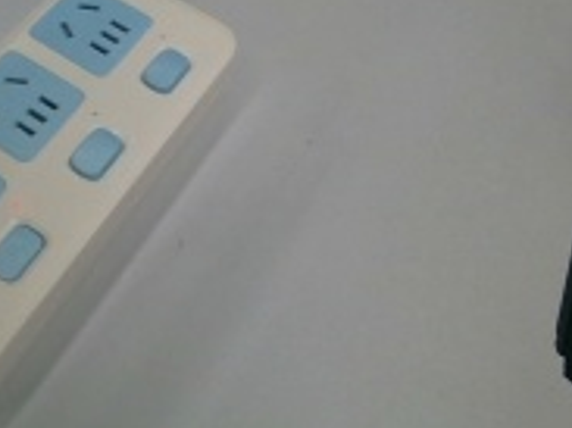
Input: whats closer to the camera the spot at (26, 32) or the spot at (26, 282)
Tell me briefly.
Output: The spot at (26, 282).
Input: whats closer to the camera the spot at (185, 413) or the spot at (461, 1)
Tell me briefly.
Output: The spot at (185, 413).
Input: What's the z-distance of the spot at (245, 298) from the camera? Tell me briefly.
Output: 24.3 cm.
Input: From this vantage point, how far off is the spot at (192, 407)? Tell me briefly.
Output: 22.3 cm or so.
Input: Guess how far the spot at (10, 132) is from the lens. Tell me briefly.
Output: Looks like 21.2 cm.
